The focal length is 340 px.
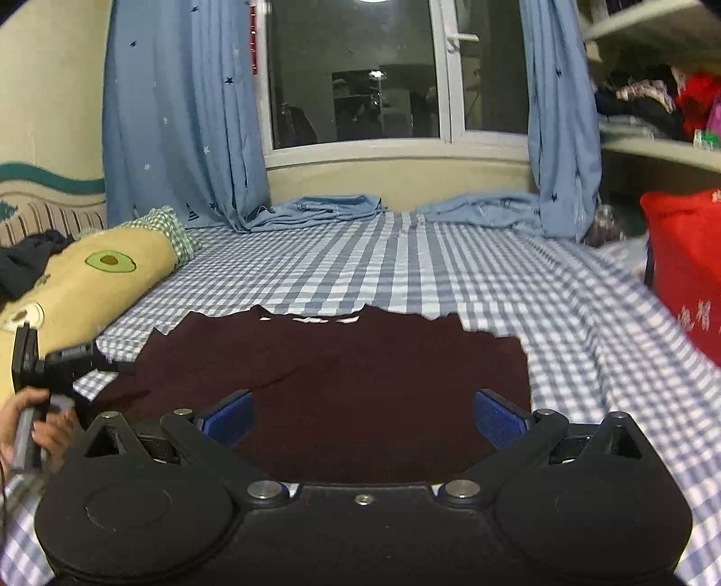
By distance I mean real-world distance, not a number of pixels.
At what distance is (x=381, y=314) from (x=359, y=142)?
42.21 inches

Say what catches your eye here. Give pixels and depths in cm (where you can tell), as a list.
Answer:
- dark window (356,77)
- red bag (684,271)
- yellow avocado-print pillow (94,280): 62.2 cm
- checked bed (450,271): 77.7 cm

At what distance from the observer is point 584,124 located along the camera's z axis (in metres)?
0.862

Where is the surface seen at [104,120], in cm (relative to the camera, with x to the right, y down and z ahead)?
(-132.7, -98.3, 113.5)

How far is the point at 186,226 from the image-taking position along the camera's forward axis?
1.417 m

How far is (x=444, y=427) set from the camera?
1.132ft

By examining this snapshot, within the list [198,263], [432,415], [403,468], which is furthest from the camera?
[198,263]

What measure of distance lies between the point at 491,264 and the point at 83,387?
92.6 centimetres

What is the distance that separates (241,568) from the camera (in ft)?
0.117

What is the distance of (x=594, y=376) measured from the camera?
1.303 feet

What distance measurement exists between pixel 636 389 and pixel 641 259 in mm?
576

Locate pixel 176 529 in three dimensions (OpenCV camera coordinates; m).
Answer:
(-0.030, 0.036, 0.040)

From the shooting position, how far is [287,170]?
137.0cm

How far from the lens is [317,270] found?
837mm

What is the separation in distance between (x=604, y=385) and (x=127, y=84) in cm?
204.9

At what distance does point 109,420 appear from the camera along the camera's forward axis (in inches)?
2.75

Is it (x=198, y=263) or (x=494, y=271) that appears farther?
(x=198, y=263)

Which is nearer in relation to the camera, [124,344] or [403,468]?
[403,468]
